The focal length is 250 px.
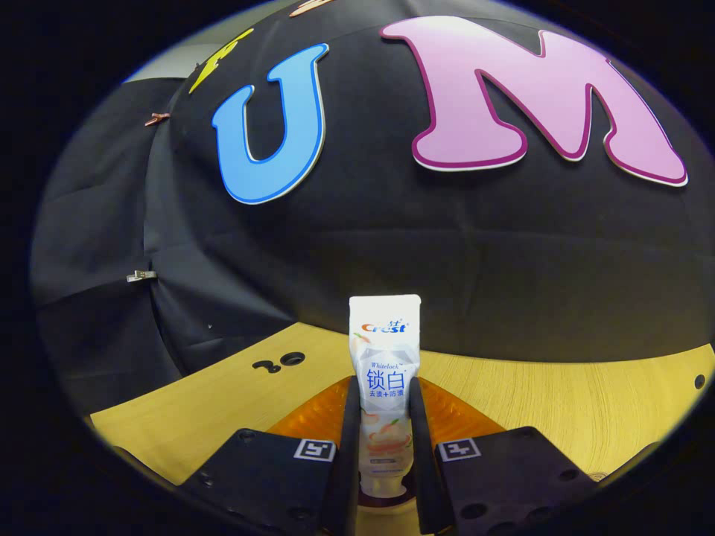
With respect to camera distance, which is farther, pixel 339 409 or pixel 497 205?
pixel 497 205

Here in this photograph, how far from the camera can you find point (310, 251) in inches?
15.73

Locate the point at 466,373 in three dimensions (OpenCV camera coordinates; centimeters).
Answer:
(17.7, 19.8, 33.2)

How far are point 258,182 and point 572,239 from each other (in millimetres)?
460

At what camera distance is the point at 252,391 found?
0.333m

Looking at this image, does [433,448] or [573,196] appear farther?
[573,196]

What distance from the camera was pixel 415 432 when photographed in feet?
0.244

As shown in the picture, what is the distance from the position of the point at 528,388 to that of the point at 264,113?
2.129 feet

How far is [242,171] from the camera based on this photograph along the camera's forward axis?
14.54 inches

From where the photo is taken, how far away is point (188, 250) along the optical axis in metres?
0.591

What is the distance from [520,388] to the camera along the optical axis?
25.6 cm

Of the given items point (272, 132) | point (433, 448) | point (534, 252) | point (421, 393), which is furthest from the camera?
point (272, 132)

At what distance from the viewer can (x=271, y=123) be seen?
30.0 centimetres

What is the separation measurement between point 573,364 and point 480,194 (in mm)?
366

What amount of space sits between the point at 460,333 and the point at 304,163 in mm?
376

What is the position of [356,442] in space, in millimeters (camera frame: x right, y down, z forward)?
(-3, 75, 69)

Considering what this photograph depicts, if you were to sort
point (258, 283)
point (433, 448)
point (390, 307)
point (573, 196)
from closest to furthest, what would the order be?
point (433, 448)
point (390, 307)
point (573, 196)
point (258, 283)

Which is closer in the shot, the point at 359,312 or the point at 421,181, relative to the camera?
the point at 359,312

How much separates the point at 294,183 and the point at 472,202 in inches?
9.69

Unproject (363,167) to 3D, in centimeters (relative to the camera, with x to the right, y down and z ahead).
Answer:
(0.4, -14.1, 27.4)

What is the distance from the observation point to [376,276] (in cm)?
36.2

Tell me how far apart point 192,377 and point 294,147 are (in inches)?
20.43

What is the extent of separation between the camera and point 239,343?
2.128ft
